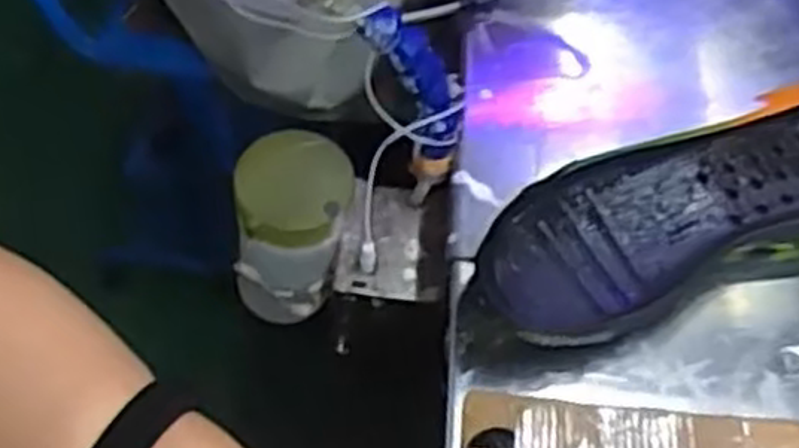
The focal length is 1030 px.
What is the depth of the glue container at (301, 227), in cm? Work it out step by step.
Opposite edges: (291, 129), (291, 325)
Physical size: about 12.8 cm
Apparent size = 325 - 129 = 196 px
Distance = focal length * physical size / apparent size = 1030 * 12.8 / 196 = 67.3 cm
